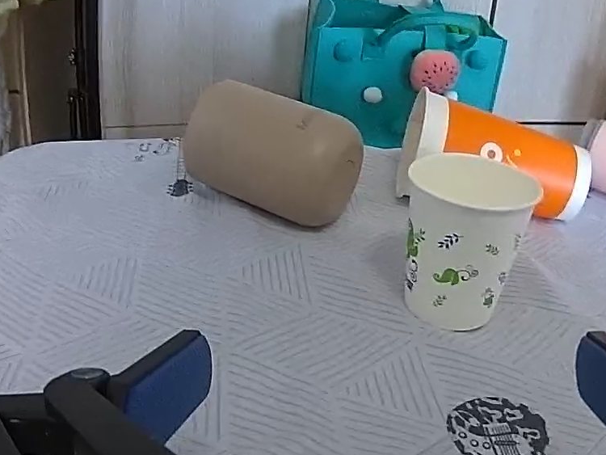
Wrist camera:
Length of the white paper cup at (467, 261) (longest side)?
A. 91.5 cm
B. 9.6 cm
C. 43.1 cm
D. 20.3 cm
B
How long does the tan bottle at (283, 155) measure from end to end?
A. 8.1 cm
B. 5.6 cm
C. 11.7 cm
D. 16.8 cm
C
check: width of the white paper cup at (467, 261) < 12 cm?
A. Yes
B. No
A
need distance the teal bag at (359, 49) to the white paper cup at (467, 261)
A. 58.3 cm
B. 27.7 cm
A
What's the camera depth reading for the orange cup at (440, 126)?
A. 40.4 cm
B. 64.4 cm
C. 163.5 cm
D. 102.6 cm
A
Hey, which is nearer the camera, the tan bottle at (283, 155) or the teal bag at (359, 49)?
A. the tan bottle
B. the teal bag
A
